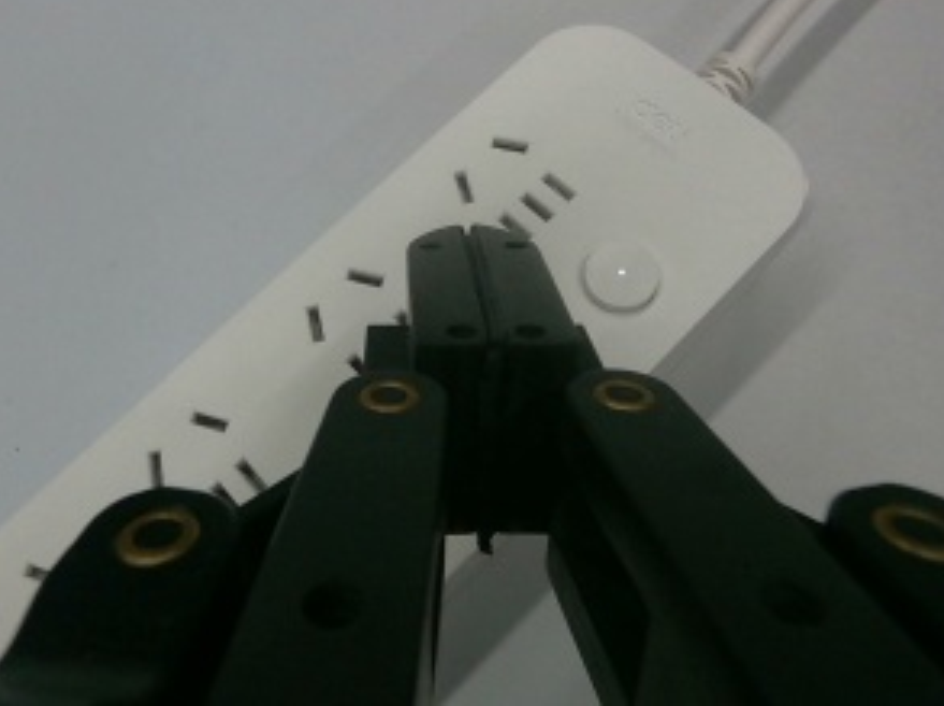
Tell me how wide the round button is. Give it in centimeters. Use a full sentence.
From the image, the width of the round button is estimated at 1.5 cm.
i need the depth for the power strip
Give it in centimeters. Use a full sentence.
As far as I can tell, the power strip is 14.5 cm from the camera.
